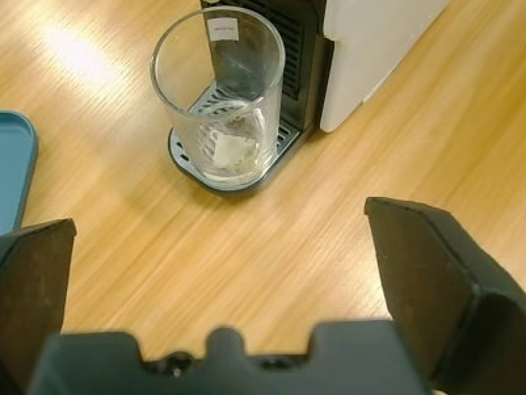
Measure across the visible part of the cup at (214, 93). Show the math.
Physical span ≈ 10.6 cm
Endpoints: (207, 182), (222, 7)
Span in pixels = √((222 - 207)² + (182 - 7)²) = 176 px
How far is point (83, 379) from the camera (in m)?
0.053
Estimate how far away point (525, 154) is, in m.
0.281
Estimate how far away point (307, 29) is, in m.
0.202
